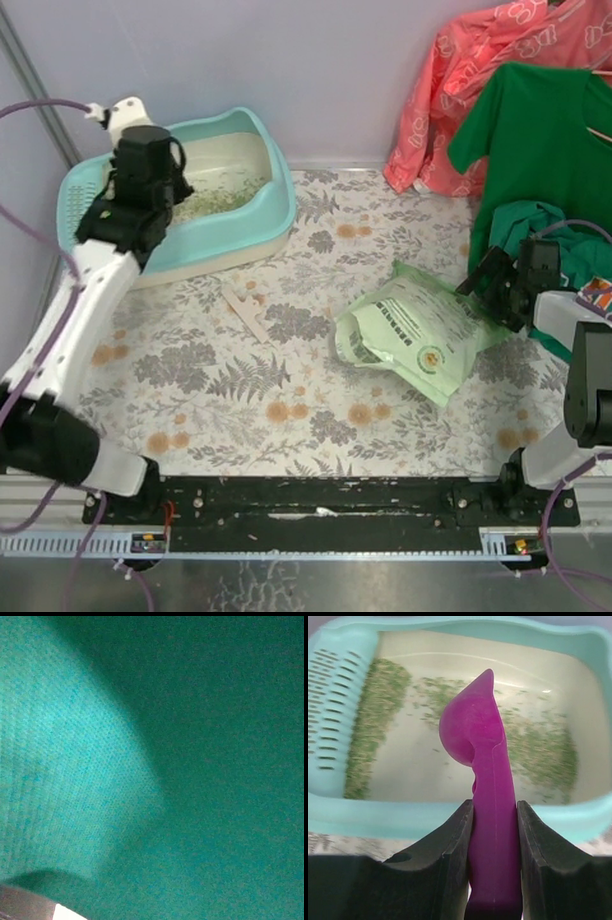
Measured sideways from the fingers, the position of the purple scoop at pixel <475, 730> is 14 mm left.
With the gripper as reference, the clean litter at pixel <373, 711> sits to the left.
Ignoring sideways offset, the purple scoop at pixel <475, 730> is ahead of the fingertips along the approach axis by 49 mm.
